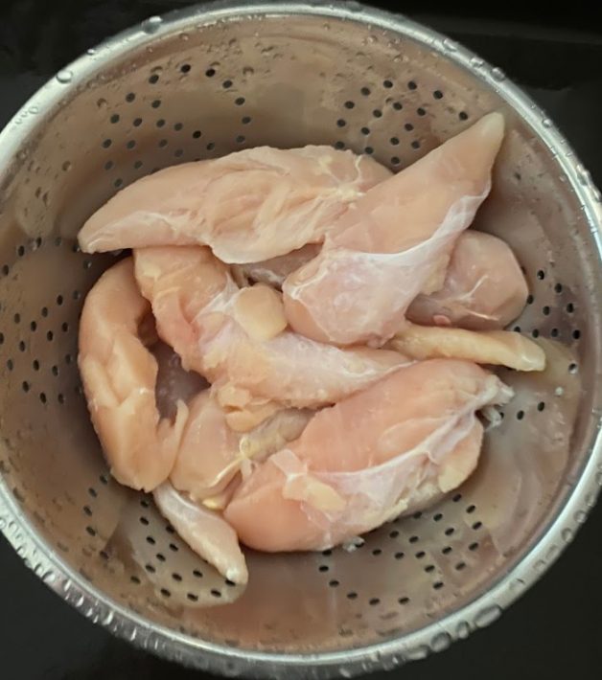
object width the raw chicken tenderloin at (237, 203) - 3.9cm.
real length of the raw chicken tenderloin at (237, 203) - 11.6cm.
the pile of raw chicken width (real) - 16.3cm.
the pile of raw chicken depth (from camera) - 51.3cm.
